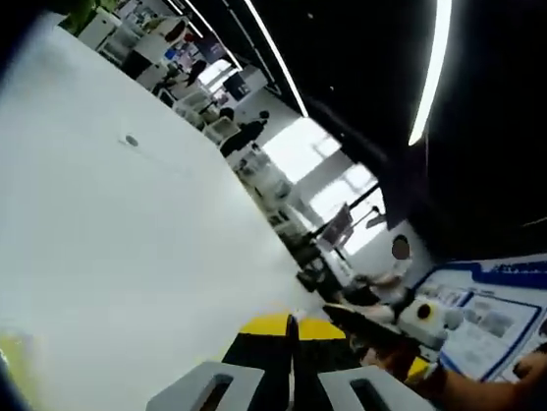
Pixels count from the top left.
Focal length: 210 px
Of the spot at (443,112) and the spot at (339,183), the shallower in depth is the spot at (443,112).
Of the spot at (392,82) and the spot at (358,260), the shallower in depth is the spot at (392,82).
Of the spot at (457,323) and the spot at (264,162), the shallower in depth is the spot at (457,323).
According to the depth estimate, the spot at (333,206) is 4.4 metres from the camera.
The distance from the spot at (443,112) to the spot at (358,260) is 3.2 metres.
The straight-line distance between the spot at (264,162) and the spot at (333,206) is 1.8 metres.
